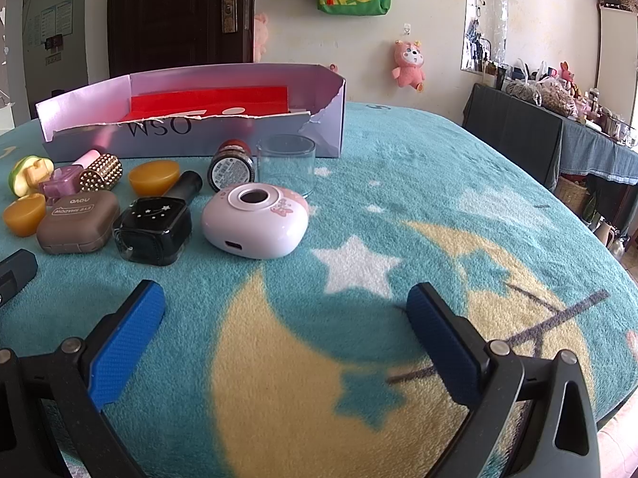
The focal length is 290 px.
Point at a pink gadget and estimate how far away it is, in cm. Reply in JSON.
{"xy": [256, 223], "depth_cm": 12.7}
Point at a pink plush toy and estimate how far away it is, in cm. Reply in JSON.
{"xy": [409, 63], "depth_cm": 113.9}
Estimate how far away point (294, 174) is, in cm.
18.8
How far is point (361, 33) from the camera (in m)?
1.173
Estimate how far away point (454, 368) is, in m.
0.064
